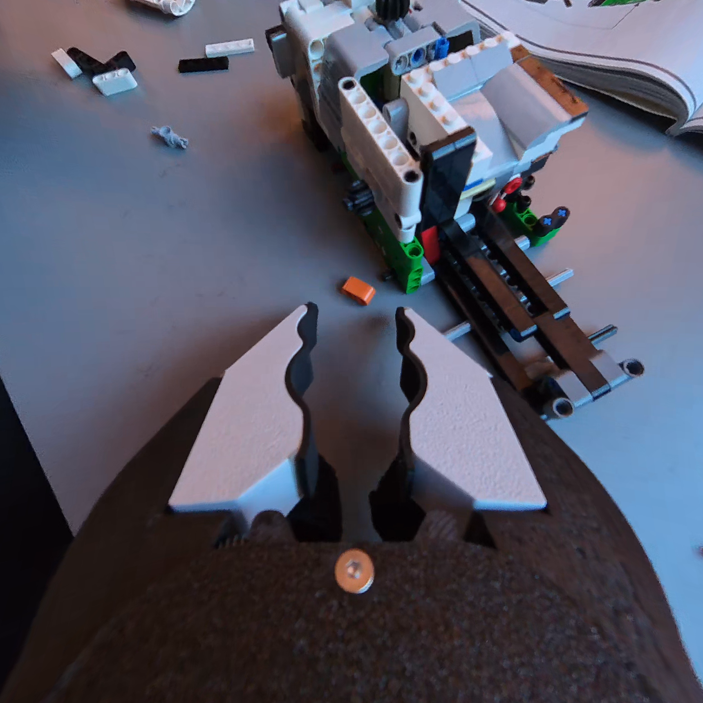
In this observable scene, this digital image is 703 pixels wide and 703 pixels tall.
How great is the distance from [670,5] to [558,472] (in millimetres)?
291

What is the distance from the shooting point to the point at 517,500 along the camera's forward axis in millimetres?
63

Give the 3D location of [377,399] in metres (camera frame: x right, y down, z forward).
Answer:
(0.013, 0.021, 0.150)

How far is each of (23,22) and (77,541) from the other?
1.251 feet

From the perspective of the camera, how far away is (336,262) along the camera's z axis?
0.171m

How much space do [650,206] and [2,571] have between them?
1.111ft

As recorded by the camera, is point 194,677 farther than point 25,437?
No

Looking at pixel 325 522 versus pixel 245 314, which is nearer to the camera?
pixel 325 522

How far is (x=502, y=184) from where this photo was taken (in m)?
0.129

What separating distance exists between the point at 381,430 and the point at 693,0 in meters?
0.299

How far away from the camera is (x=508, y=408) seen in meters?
0.082

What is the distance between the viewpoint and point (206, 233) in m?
0.181

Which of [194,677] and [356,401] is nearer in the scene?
[194,677]

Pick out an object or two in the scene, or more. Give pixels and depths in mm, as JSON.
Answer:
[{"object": "grey table", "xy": [95, 248], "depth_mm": 183}]

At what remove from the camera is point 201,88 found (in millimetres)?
212

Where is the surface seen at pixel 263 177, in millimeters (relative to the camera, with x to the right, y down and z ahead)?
(-49, -101, 189)

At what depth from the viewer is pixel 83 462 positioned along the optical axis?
0.152 metres

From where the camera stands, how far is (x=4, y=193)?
19.9 centimetres
